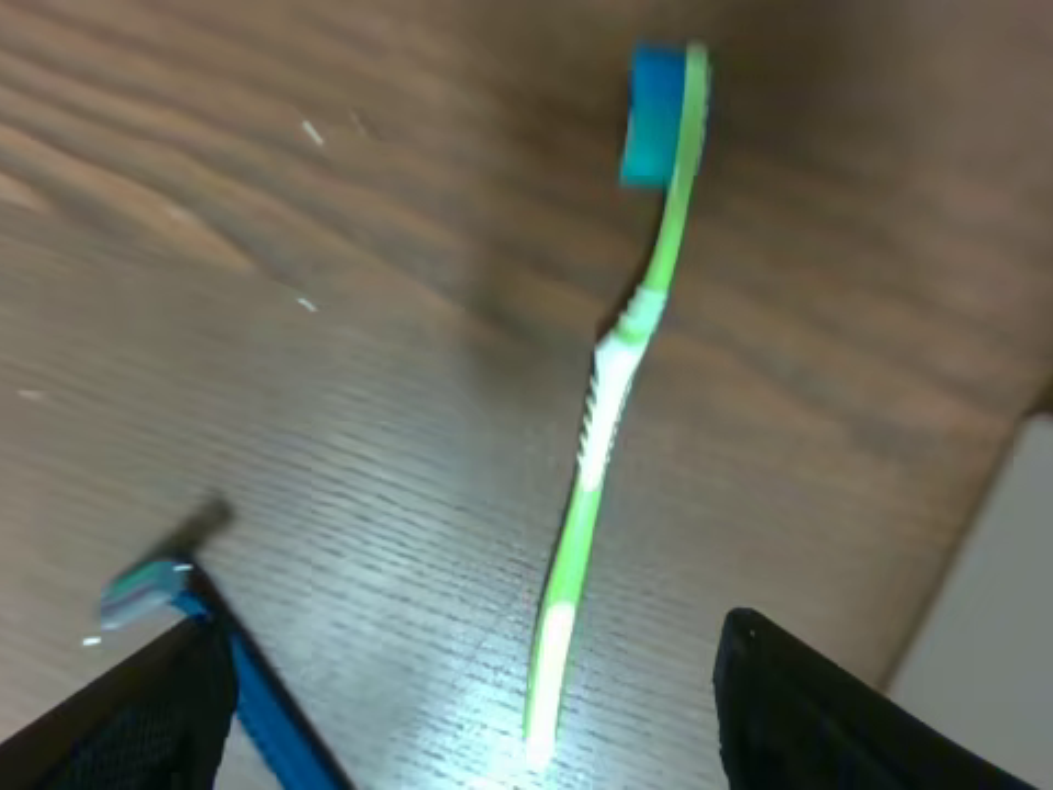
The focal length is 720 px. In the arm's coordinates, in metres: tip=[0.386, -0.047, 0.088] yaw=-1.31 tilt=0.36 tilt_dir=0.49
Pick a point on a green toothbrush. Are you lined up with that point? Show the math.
Green toothbrush: at (663, 145)
Spot straight below the gripper: (486, 482)
Error right in the picture ≈ 0.041 m
Error up in the picture ≈ 0.084 m
Picture right, in the arm's axes = (cos(yaw), sin(yaw)) = (cos(-1.31), sin(-1.31)) = (0.258, -0.966)
Picture up, in the arm's axes = (-sin(yaw), cos(yaw)) = (0.966, 0.258)
Move = error right · picture right + error up · picture up = 0.041 · (0.258, -0.966) + 0.084 · (0.966, 0.258) = (0.092, -0.018) m
Goal = tip + move = (0.386, -0.047) + (0.092, -0.018) = (0.478, -0.065) m
Length of the move = √(0.092² + (-0.018)²) = 0.094 m
Lined up (within 0.02 m)? 0.094 ≥ 0.02, so no
